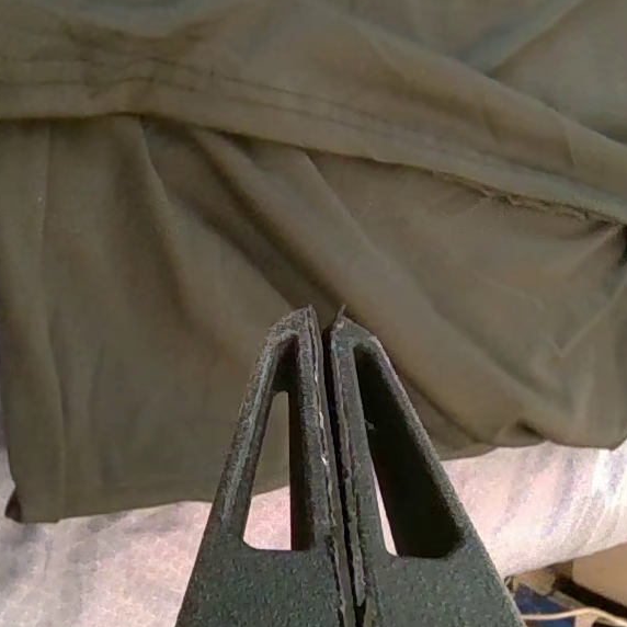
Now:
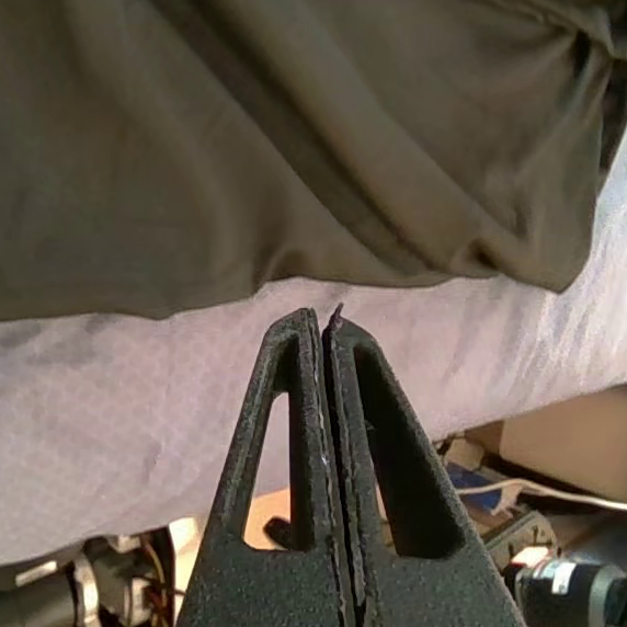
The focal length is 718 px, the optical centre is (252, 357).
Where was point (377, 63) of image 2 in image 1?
[430, 272]
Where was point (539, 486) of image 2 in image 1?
[615, 617]
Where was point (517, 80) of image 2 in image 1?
[562, 271]
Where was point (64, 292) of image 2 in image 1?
[160, 486]
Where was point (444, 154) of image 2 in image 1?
[492, 341]
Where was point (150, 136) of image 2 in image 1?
[235, 358]
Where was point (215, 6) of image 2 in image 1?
[292, 252]
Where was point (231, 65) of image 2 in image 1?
[304, 292]
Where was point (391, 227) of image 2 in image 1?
[441, 411]
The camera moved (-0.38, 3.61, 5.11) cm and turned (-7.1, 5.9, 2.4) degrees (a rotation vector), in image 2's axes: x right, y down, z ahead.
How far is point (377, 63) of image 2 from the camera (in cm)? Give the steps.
Same point in image 1: (430, 272)
Lens distortion: small
Without the rotation = (430, 272) rotated by (7.1, -5.9, -2.4) degrees = (351, 177)
Parallax in y = 177 − 63 = 114 px
Pixels from centre = 177 − 357 = -180 px
Depth = (focal length × move down − pixels from centre × move ahead) / parallax = (718 × 3.61 − (-180) × 5.11) / 114 = (2591.98 − (-919.8)) / 114 = 3511.78 / 114 = 30.8 cm
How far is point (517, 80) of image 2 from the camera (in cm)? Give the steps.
Same point in image 1: (562, 271)
Lens distortion: small
Without the rotation = (562, 271) rotated by (7.1, -5.9, -2.4) degrees = (478, 173)
Parallax in y = 173 − 80 = 93 px
Pixels from centre = 173 − 357 = -184 px
Depth = (focal length × move down − pixels from centre × move ahead) / parallax = (718 × 3.61 − (-184) × 5.11) / 93 = (2591.98 − (-940.24)) / 93 = 3532.22 / 93 = 38.0 cm
